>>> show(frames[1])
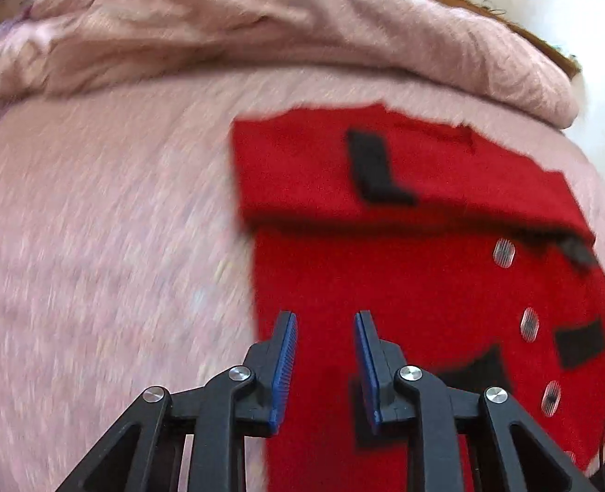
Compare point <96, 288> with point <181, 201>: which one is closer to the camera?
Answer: Point <96, 288>
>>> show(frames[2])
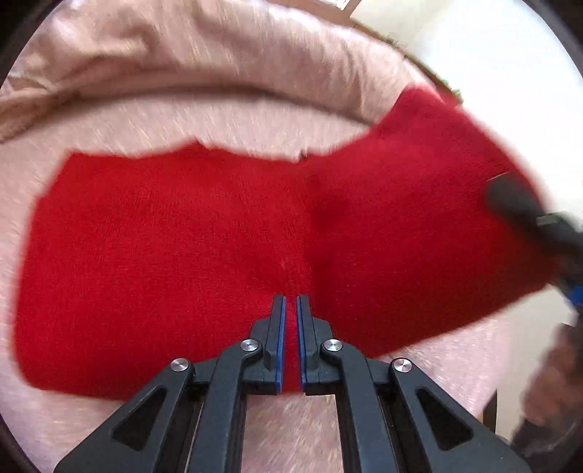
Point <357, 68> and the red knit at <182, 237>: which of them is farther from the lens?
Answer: Point <357, 68>
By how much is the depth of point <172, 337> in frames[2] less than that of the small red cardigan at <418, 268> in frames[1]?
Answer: 8.9 centimetres
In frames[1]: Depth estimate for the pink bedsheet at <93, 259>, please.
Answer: About 17.0 centimetres
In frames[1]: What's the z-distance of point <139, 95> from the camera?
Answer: About 30.8 centimetres
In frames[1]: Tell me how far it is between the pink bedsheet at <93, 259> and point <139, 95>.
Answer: About 26.5 centimetres
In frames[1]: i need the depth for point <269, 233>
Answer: About 19.0 centimetres
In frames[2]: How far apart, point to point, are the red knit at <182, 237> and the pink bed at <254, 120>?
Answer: About 22.0 centimetres
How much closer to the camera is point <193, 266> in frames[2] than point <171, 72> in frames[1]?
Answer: 22.1 centimetres
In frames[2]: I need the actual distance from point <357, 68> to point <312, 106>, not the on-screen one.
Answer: About 11.7 centimetres
